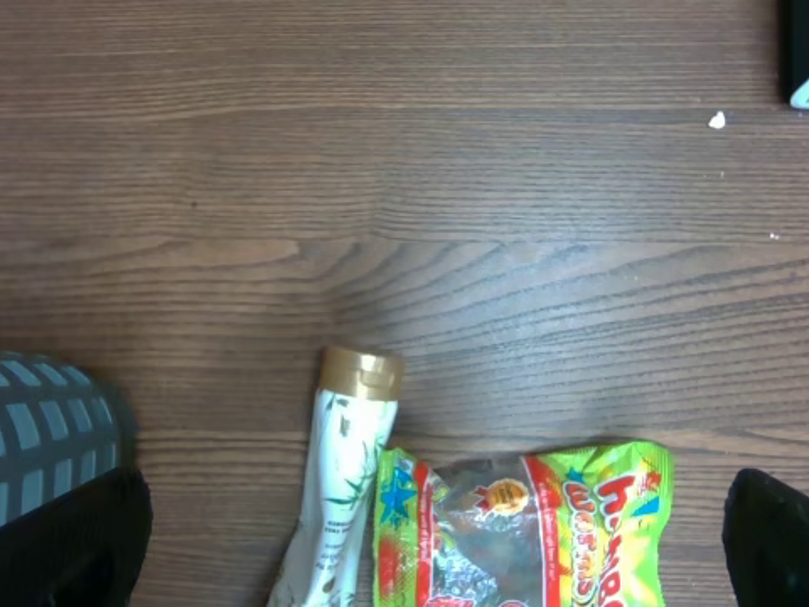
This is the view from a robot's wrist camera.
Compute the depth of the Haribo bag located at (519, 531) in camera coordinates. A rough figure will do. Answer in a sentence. The range from the camera to the Haribo bag located at (519, 531) is 31 cm.
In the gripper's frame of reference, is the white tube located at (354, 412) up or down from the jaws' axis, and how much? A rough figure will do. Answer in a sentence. The gripper's vertical error to the white tube located at (354, 412), expressed in its own frame, is 11 cm down.
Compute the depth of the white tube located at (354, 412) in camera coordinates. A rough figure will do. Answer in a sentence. The range from the camera to the white tube located at (354, 412) is 30 cm.
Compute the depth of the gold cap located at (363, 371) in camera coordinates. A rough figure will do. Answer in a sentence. The range from the camera to the gold cap located at (363, 371) is 30 cm.
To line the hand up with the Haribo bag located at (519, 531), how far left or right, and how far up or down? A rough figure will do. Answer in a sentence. In the plane at right angles to the fingers, the tool must move to align with the Haribo bag located at (519, 531) by 5 cm right and 18 cm down.
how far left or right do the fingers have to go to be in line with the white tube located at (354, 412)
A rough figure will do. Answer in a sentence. Compared with the fingertips, the white tube located at (354, 412) sits off to the side by 4 cm left.
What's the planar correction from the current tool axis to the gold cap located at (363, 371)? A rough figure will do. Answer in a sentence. The in-plane displacement from the gripper axis to the gold cap located at (363, 371) amounts to 4 cm left and 9 cm down.
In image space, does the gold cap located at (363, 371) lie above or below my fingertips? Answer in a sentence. The gold cap located at (363, 371) appears above the fingertips in the image.
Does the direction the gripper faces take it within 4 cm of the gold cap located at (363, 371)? no
